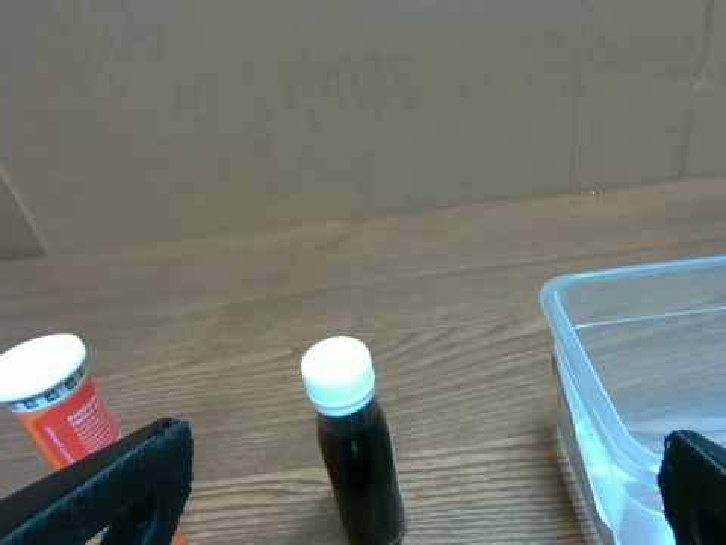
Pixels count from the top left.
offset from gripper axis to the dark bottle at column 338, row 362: 0.036m left, 0.053m down
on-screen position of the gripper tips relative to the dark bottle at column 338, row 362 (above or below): below
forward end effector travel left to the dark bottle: 0.100m
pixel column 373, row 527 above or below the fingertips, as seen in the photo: below
